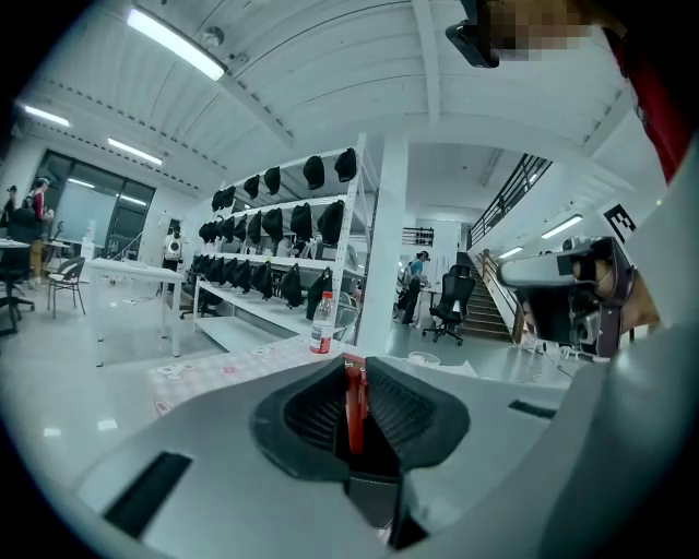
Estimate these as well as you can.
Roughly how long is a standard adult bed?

About 2 metres

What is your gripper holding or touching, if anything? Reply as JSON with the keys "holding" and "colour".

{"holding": "a slim stick-like object", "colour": "red"}

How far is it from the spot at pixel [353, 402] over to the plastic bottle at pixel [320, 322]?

around 0.40 m

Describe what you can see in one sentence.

A black-jawed gripper with a slim red object between its jaws is at a table with a checked cloth, in a large white workshop with shelves of black items, desks, chairs and a few people in the background.

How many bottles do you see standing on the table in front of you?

One bottle

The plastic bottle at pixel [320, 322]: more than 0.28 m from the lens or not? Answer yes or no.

yes

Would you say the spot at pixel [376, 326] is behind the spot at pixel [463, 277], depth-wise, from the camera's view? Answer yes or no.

no

